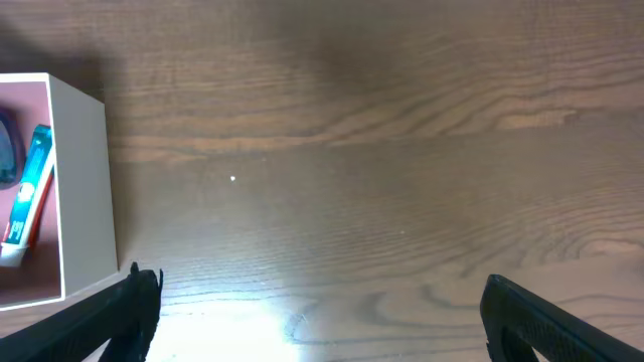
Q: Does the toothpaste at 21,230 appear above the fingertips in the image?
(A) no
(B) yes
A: (B) yes
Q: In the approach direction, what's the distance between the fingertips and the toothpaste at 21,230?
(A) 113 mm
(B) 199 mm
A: (B) 199 mm
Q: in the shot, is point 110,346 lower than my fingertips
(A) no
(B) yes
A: (B) yes
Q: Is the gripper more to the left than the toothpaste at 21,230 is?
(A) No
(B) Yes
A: (A) No
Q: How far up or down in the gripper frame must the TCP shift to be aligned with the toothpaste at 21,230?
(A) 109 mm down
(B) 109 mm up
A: (A) 109 mm down
